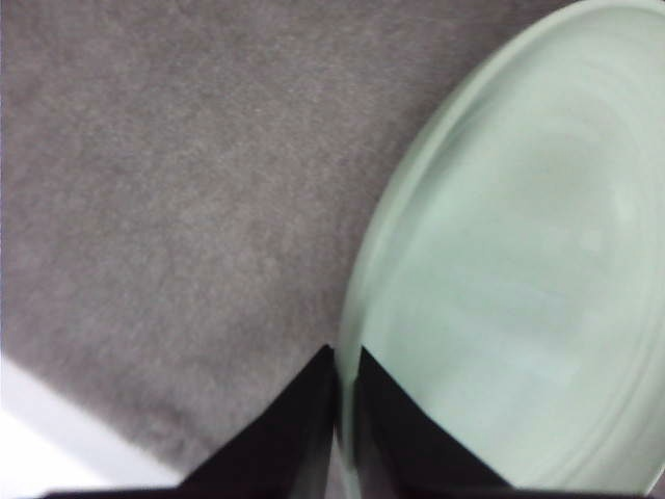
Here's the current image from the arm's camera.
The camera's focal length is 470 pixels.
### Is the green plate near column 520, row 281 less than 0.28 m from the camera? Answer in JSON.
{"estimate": true}

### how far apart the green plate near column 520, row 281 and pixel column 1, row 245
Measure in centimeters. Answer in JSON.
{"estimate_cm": 19.3}

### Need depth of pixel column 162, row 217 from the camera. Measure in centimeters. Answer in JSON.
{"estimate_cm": 18.7}

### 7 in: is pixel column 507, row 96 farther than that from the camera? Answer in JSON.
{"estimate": false}

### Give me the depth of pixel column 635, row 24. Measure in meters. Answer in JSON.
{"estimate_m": 0.143}

